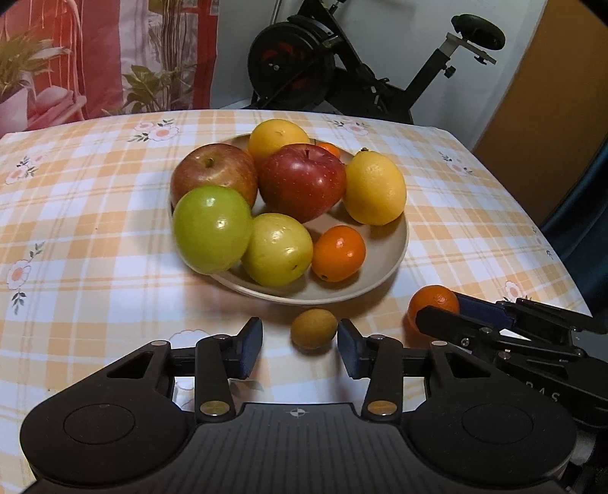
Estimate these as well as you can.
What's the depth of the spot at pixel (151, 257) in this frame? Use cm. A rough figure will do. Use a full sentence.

The depth of the spot at pixel (151, 257) is 19cm.

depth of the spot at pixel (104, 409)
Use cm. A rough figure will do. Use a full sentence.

Seen from the camera, the spot at pixel (104, 409) lies at a depth of 5cm.

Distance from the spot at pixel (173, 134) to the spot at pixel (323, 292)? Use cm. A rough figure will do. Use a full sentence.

In the real scene, the spot at pixel (323, 292) and the spot at pixel (173, 134) are separated by 26cm, point to point.

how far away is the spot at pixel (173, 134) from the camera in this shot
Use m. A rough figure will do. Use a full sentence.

Looking through the camera, the spot at pixel (173, 134) is about 0.30m away.

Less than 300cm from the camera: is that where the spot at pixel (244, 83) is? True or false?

true

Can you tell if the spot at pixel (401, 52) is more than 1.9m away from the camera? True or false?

false

